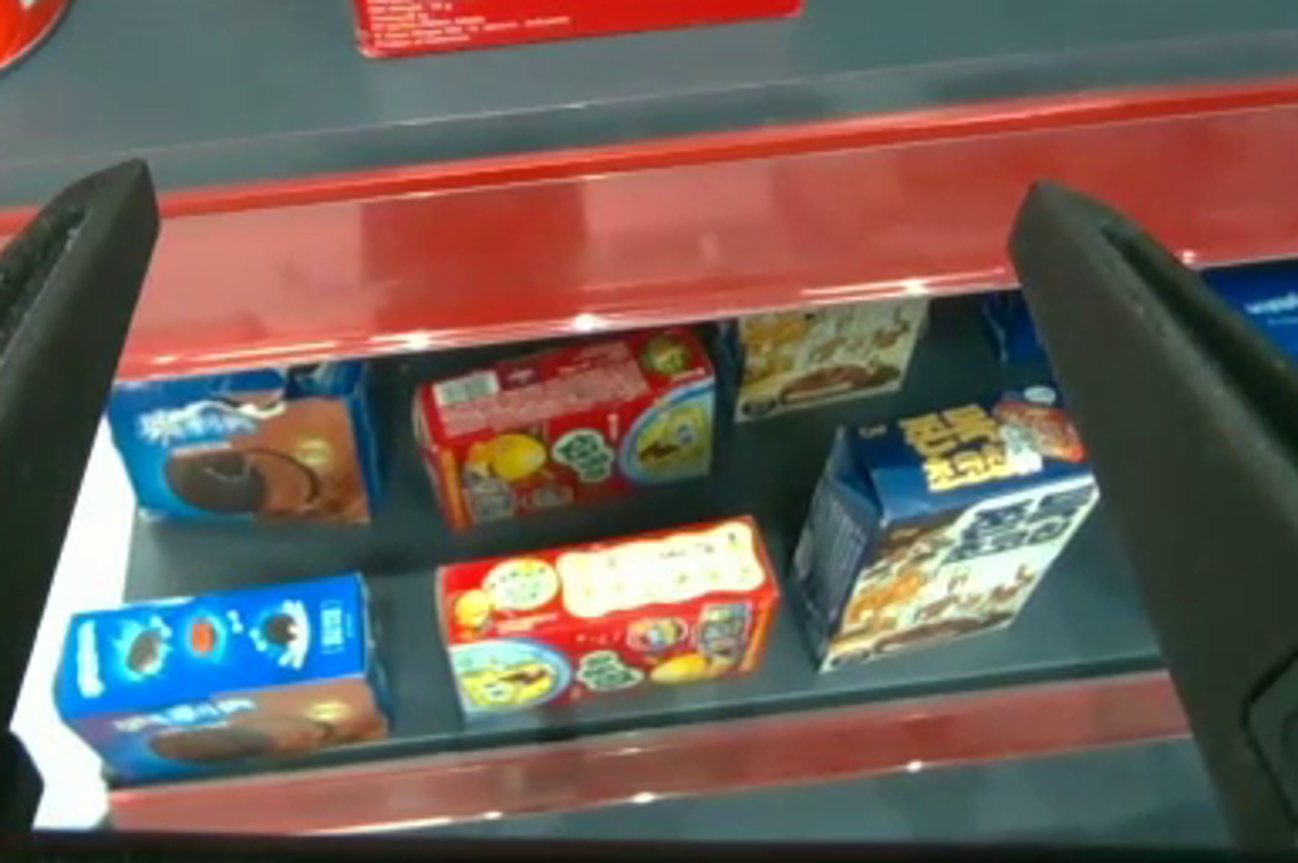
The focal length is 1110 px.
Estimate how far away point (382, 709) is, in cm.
47.6
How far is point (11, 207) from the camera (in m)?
0.213
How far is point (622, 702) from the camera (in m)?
0.496
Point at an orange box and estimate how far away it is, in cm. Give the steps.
Pixel: (588, 618)
Endpoints: (450, 643), (776, 590)
Size in pixels = sqrt((776 - 450)^2 + (643 - 590)^2) = 330 px
Physical size ≈ 13.9 cm
Depth = focal length * physical size / size in pixels = 1110 * 13.9 / 330 = 46.8 cm
